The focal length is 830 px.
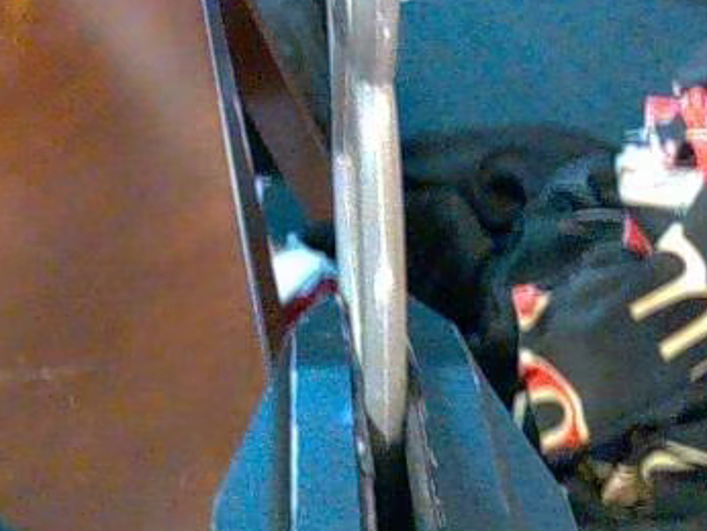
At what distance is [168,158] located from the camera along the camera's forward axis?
10.83 inches

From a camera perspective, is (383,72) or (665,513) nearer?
(383,72)

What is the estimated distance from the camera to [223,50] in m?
0.325

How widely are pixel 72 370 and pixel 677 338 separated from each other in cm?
20.3

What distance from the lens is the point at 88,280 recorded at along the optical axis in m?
0.247

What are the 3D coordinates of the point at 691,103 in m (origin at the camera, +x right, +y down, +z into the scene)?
(0.150, -0.073, 0.378)

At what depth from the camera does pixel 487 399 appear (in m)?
0.084

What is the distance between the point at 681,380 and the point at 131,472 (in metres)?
0.199

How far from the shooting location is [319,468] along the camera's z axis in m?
0.074

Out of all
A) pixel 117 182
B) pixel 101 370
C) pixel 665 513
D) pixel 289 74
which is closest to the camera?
pixel 101 370

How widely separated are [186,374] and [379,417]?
5.32 inches

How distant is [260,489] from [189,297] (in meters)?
0.156

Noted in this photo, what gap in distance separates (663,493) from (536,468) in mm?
268

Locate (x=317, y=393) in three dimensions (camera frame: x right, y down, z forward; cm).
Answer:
(-0.4, 1.2, 8.3)

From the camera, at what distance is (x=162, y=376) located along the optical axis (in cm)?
21.0

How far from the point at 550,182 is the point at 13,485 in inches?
13.01

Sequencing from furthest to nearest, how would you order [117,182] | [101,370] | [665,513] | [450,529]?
[665,513], [117,182], [101,370], [450,529]

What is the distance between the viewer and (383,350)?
0.080 meters

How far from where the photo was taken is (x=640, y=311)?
11.87 inches

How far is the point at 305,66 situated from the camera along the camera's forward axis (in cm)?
79.7

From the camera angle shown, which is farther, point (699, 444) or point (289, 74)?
point (289, 74)

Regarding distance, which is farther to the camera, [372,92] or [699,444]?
[699,444]

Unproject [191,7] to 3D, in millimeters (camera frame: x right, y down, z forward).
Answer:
(-70, -111, 346)
